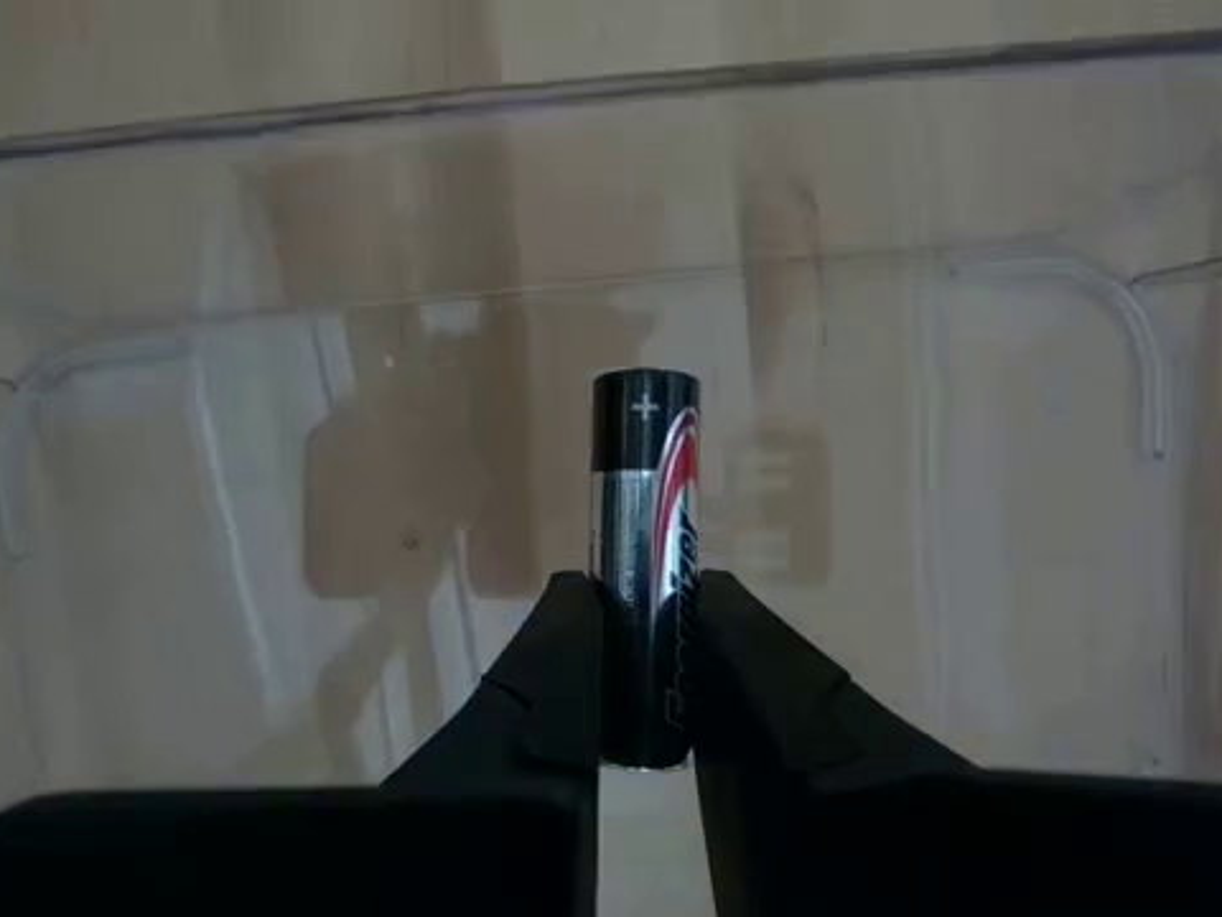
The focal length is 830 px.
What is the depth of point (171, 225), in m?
0.15
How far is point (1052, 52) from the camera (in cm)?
15.2
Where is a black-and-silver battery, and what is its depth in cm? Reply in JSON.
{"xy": [647, 411], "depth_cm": 9.6}
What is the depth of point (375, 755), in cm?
16.7
